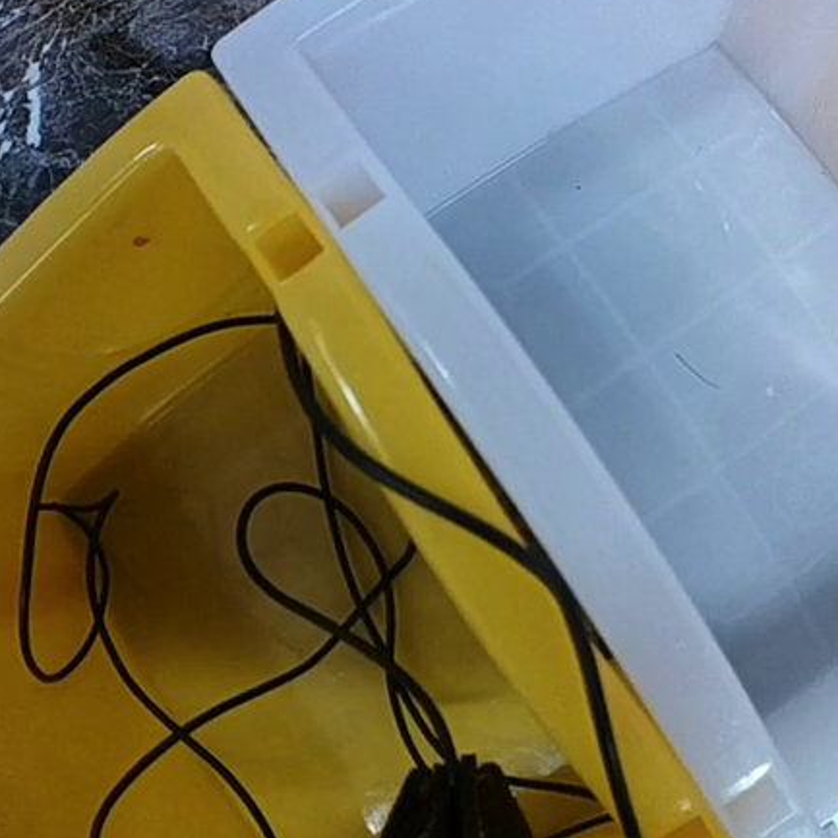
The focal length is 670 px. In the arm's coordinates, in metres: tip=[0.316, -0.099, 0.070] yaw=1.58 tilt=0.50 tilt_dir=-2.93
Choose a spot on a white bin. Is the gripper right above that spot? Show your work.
White bin: at (717, 242)
Spot straight below the gripper: (481, 688)
Offset right in the picture: about 0.058 m
Offset up in the picture: about 0.102 m
Picture right, in the arm's axes = (cos(yaw), sin(yaw)) = (cos(1.58), sin(1.58)) = (-0.009, 1.000)
Picture up, in the arm's axes = (-sin(yaw), cos(yaw)) = (-1.000, -0.009)
Move = offset right * picture right + offset up * picture up = 0.058 * (-0.009, 1.000) + 0.102 * (-1.000, -0.009) = (-0.103, 0.057) m
New position = tip + move = (0.316, -0.099) + (-0.103, 0.057) = (0.213, -0.042) m
Distance to move = sqrt((-0.103)^2 + 0.057^2) = 0.118 m
Lined up (within 0.02 m)? 0.118 >= 0.02, so no
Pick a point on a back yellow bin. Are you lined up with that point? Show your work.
Back yellow bin: at (179, 233)
Spot straight below the gripper: (481, 688)
Offset right in the picture: about -0.043 m
Offset up in the picture: about 0.089 m
Picture right, in the arm's axes = (cos(yaw), sin(yaw)) = (cos(1.58), sin(1.58)) = (-0.009, 1.000)
Picture up, in the arm's axes = (-sin(yaw), cos(yaw)) = (-1.000, -0.009)
Move = offset right * picture right + offset up * picture up = -0.043 * (-0.009, 1.000) + 0.089 * (-1.000, -0.009) = (-0.089, -0.044) m
New position = tip + move = (0.316, -0.099) + (-0.089, -0.044) = (0.227, -0.143) m
Distance to move = sqrt((-0.089)^2 + (-0.044)^2) = 0.099 m
Lined up (within 0.02 m)? 0.099 >= 0.02, so no
